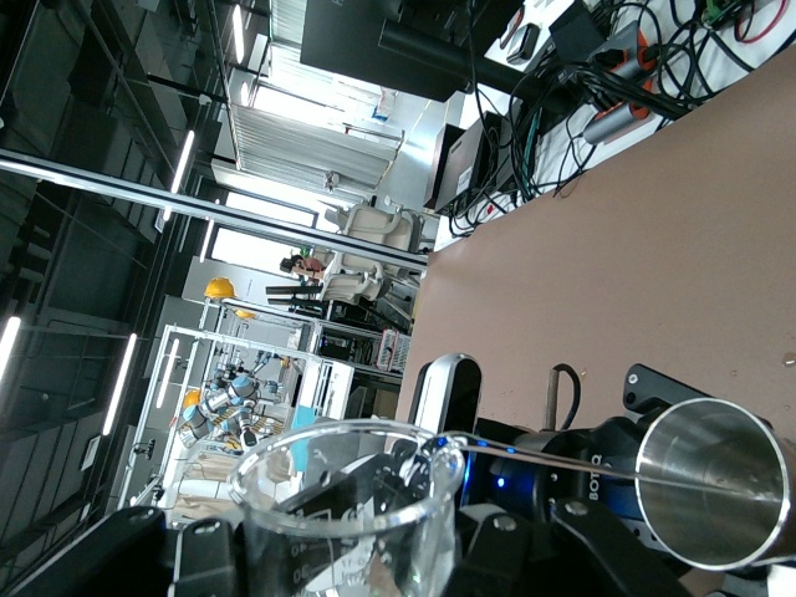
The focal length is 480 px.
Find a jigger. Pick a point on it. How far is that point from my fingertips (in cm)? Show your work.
Where the fingertips would meet: at (369, 475), depth: about 16.4 cm
Jigger: at (712, 478), depth: about 16.5 cm
Forward = object depth - fingertip depth = 16.5 - 16.4 = 0.1 cm
Right of the fingertips: about 11.8 cm
Down from the fingertips: about 0.2 cm
Total distance = sqrt(forward^2 + right^2 + down^2) = sqrt(0.1^2 + 11.8^2 + 0.2^2) = 11.8 cm
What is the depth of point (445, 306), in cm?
114.0
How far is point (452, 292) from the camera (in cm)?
112.4
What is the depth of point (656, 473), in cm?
17.4
